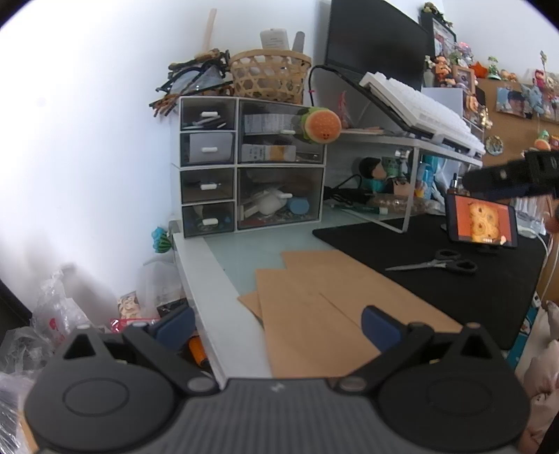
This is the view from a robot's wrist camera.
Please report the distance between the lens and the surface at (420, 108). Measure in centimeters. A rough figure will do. 32 centimeters.
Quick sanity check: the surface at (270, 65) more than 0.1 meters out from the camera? Yes.
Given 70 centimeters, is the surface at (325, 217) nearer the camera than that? Yes.
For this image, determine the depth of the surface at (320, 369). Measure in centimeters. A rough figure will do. 14 centimeters.
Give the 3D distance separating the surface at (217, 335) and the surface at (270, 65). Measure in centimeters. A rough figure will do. 31 centimeters.
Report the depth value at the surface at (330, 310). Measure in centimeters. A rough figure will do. 20 centimeters.
